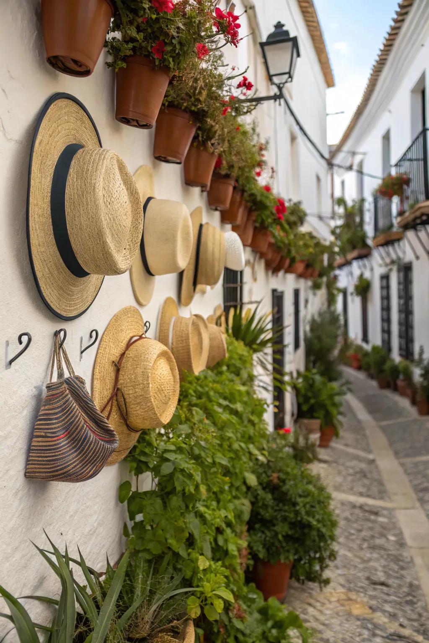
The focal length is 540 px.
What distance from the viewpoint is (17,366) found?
1497mm

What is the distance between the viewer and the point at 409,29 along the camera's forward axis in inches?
391

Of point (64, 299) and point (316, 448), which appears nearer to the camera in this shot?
point (64, 299)

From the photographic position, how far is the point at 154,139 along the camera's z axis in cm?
257

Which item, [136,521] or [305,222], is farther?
[305,222]

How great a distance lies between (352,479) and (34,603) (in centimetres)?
594

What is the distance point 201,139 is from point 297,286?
690 centimetres

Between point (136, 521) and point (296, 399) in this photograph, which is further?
point (296, 399)

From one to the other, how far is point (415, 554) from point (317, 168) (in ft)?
29.4

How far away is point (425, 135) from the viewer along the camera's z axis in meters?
9.11

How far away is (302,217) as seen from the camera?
24.8 ft

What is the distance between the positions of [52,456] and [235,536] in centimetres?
147

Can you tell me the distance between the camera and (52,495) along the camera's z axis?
1.70 m

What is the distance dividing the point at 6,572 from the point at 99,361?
79cm

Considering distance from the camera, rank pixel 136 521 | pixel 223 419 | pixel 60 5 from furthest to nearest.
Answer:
pixel 223 419 → pixel 136 521 → pixel 60 5

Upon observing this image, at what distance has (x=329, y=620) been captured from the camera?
3.58 meters

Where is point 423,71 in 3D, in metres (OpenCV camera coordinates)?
(3.96, -4.74, 10.16)

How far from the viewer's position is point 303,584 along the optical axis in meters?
3.97

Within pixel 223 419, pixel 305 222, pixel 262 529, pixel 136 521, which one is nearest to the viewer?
pixel 136 521

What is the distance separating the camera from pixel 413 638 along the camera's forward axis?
11.3ft

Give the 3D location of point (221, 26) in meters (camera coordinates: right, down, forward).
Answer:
(0.03, -1.13, 2.04)

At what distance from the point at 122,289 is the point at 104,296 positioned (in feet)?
0.67

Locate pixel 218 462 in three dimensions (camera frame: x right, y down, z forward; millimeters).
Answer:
(22, 694, 2627)
